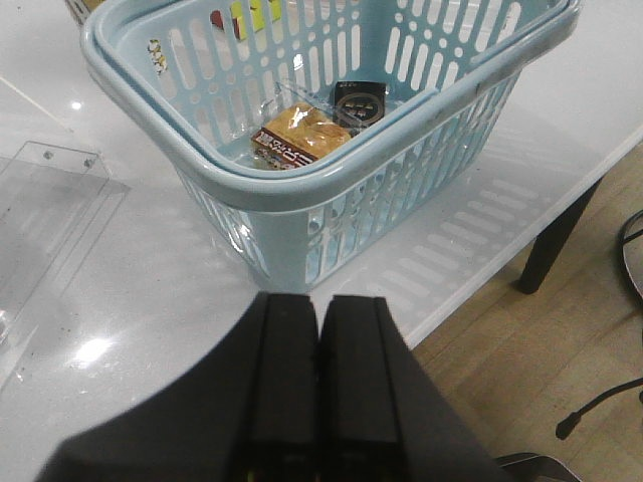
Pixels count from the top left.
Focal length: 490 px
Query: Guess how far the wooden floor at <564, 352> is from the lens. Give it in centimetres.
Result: About 115.0 cm.
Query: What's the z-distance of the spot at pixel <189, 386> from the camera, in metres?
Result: About 0.077 m.
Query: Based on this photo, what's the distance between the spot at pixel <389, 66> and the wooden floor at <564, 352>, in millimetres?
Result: About 913 mm.
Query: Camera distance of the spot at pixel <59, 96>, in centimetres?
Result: About 56.8 cm.
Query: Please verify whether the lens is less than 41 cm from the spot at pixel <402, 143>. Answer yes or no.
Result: Yes.
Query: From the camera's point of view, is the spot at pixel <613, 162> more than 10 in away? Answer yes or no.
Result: Yes.
